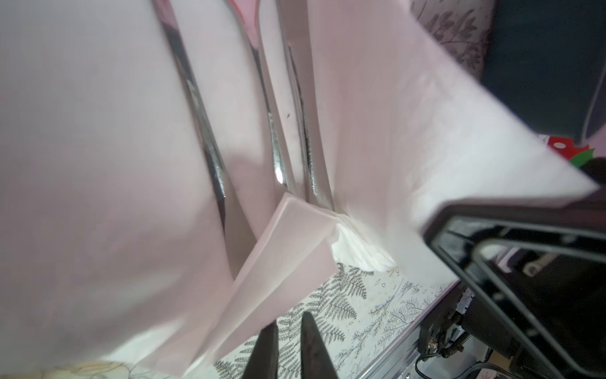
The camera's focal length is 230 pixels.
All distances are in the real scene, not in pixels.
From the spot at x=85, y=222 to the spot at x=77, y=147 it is 2.3 centimeters.
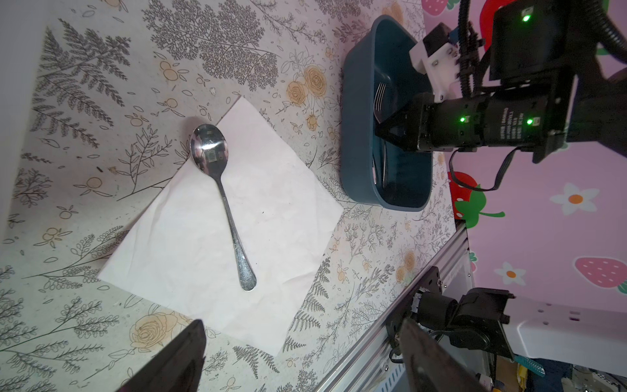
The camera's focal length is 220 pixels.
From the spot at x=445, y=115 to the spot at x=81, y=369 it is 42.3 centimeters.
